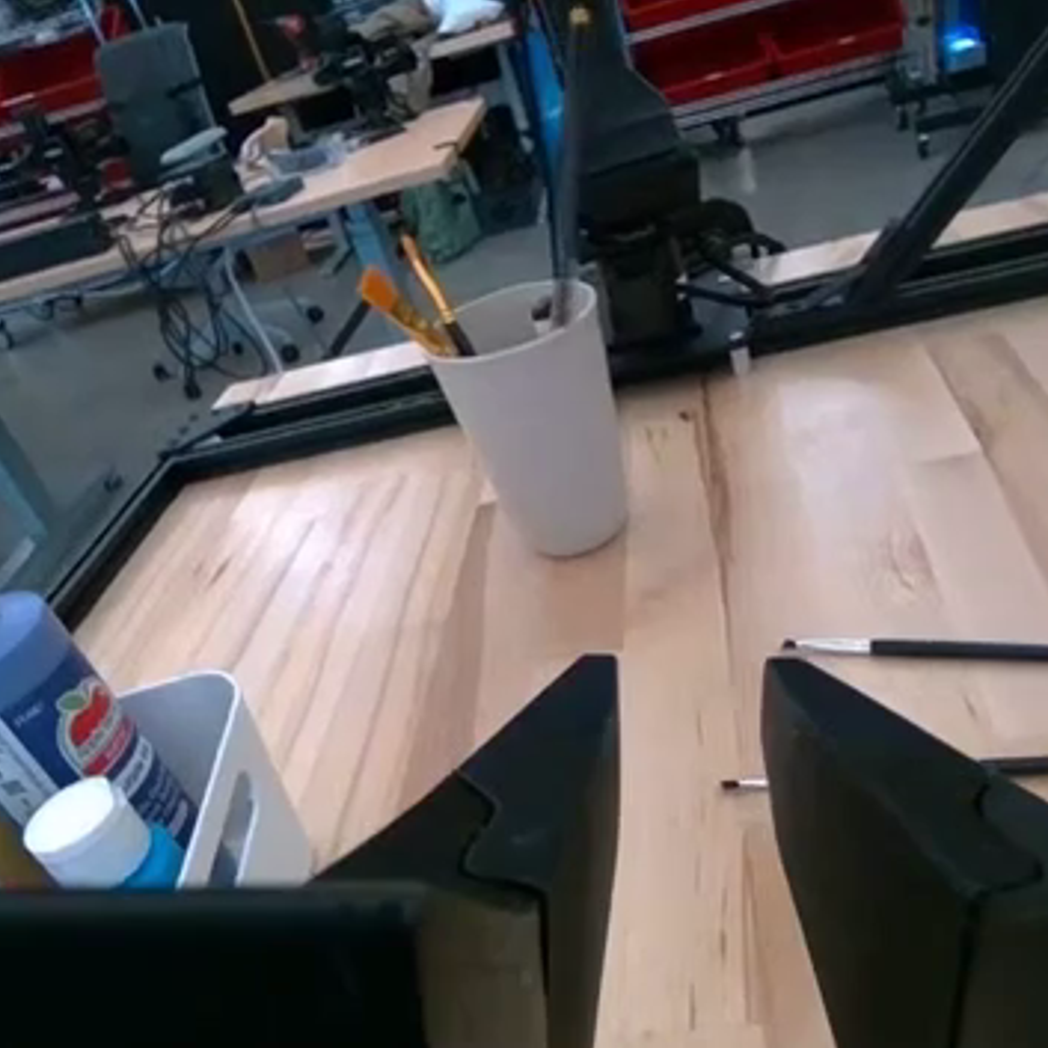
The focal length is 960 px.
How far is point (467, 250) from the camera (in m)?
3.703
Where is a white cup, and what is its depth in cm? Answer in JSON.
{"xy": [529, 393], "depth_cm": 43.2}
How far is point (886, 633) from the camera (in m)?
0.392
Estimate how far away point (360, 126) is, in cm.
235.7
